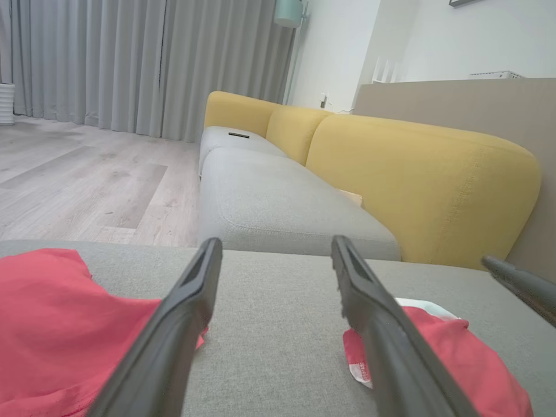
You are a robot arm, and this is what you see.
**Give an estimate of the distance between pixel 70,91 and pixel 280,60. Measure in metres. Number only.**
2.5

**which is nearer, pixel 80,134 or pixel 292,352**
pixel 292,352

**What's the distance from my viewpoint to pixel 179,52? Measure in metres. Number only.**
3.3

**Who's closer to the camera, pixel 320,46 or pixel 280,60?**
pixel 320,46

**How far away does pixel 12,28 sit from the point where this was shot? Measure in metres. Number only.**
2.8

**How far would I have to move to get from pixel 179,52 to pixel 80,134 in a straight line? Measure in metres. Number only.**
1.5

**camera to pixel 70,91 distance pls
Measure in metres. Number only.**
3.2

**Tell me how far it is between pixel 320,46 and pixel 292,352. Measure in metres. Number only.**
3.0

